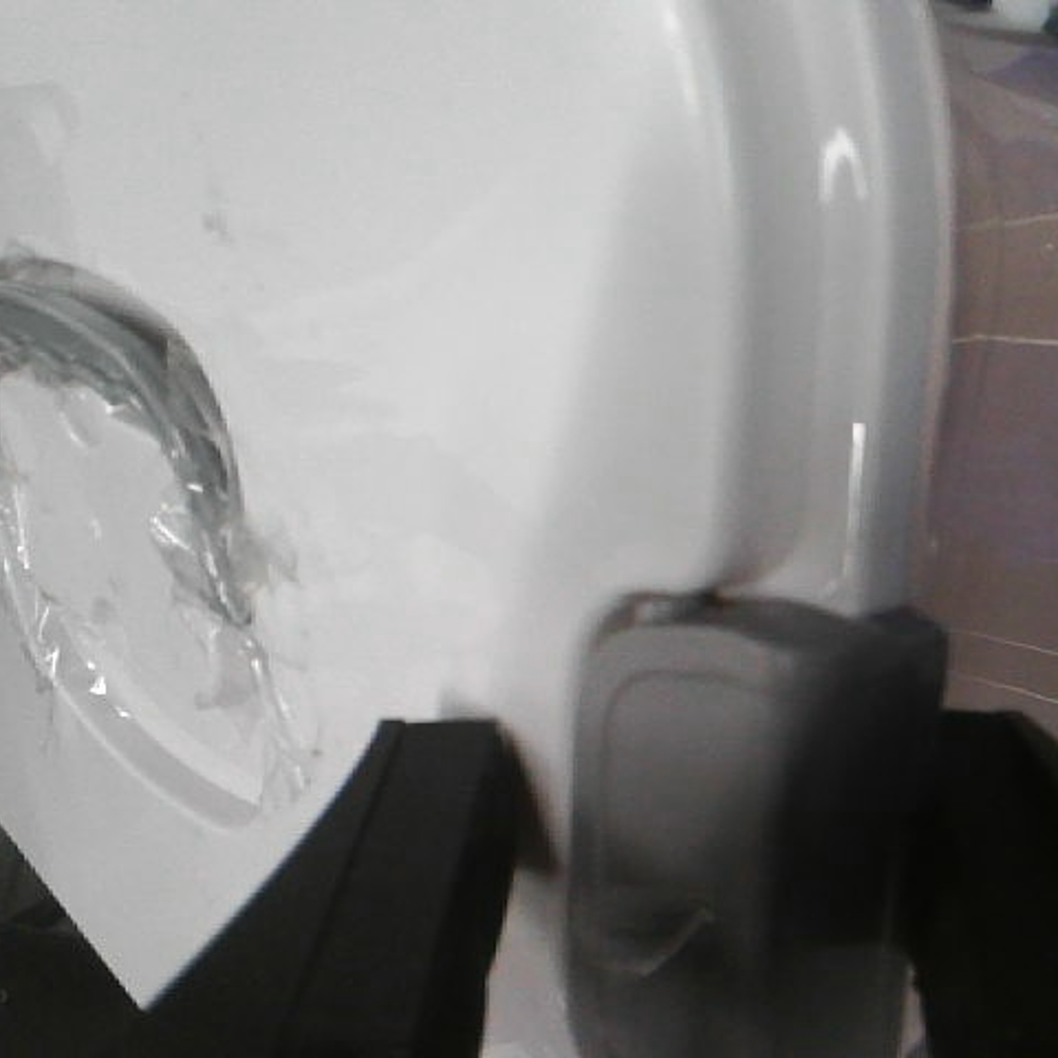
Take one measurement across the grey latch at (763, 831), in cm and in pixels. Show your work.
Physical size ≈ 2.9 cm
Endpoints: (571, 822), (906, 839)
Size in the image = √((906 - 571)² + (839 - 822)²) = 335 px
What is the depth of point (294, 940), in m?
0.07
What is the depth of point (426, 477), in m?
0.12
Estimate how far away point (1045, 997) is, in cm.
7.3
